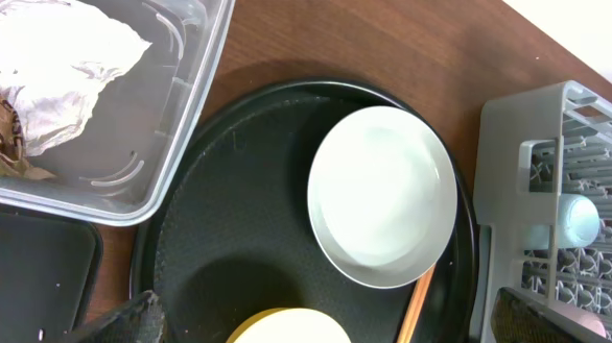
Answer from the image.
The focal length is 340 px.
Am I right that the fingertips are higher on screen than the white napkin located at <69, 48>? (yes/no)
no

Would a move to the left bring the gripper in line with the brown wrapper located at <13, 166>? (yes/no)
yes

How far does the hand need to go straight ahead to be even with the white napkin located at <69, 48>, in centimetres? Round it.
17 cm

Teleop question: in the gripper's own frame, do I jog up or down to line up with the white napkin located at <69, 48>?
up

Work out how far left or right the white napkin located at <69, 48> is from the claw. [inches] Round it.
7 in to the left

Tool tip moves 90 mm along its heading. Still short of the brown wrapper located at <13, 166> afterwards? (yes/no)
yes

